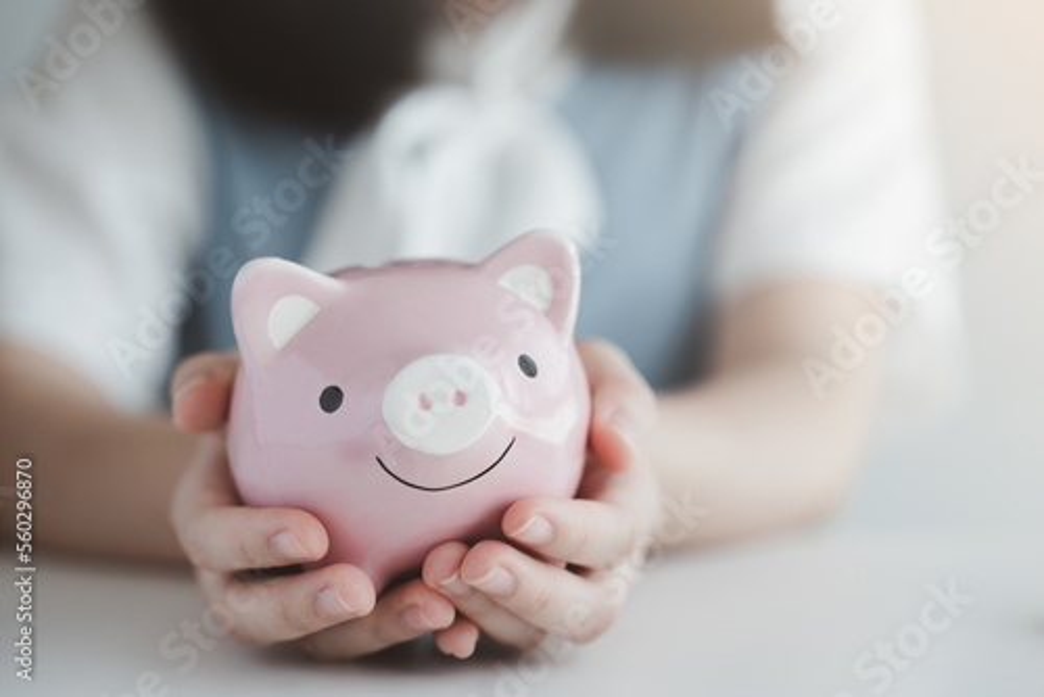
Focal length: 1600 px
| the pink piggy bank at column 408, row 395 depth value | 46 centimeters |
| camera depth of point column 61, row 489 | 68 centimeters |
| point column 353, row 337 depth (from camera) | 47 centimeters |
